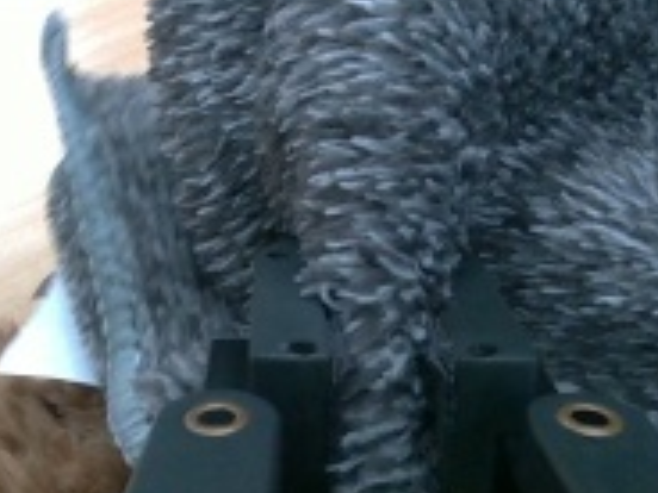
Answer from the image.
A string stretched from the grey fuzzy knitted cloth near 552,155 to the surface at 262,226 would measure 1.9 in.
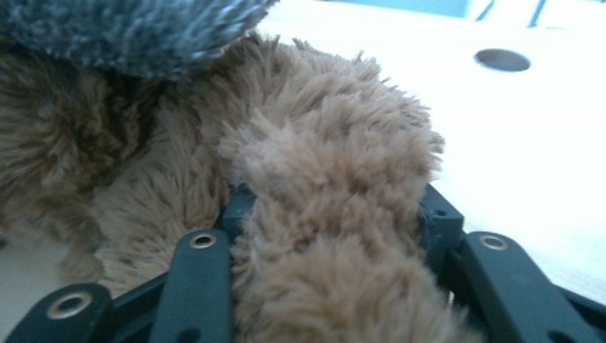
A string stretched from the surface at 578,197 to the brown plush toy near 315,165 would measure 7.4 in.
